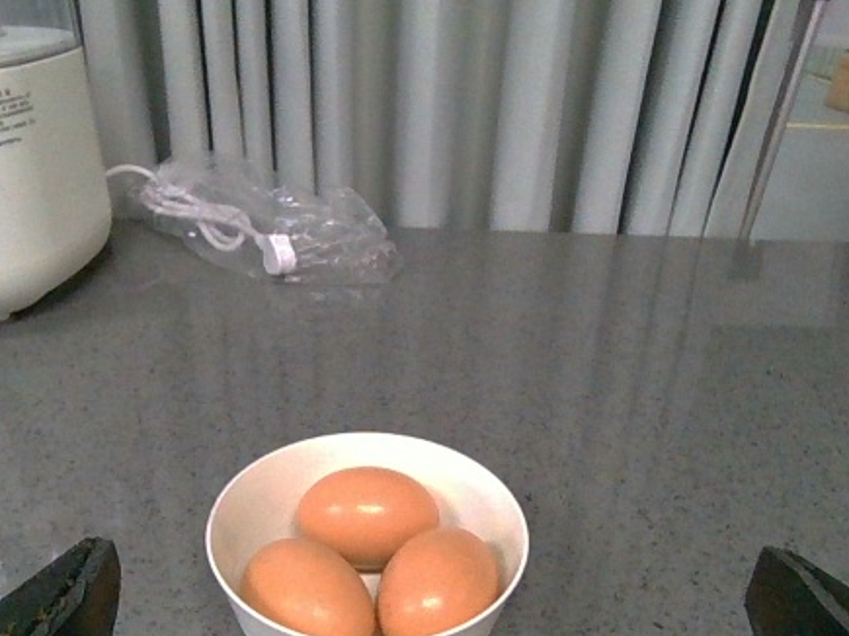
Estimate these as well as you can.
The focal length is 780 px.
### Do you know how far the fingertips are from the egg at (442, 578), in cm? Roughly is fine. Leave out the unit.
17

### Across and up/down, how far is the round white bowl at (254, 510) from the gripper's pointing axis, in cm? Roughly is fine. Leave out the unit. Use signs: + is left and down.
(+5, +13)

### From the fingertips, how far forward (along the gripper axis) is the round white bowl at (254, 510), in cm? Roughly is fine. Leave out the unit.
17

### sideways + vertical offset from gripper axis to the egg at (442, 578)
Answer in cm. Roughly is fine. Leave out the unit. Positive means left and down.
(-2, +12)

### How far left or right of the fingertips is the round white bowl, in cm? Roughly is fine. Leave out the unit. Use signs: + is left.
+5

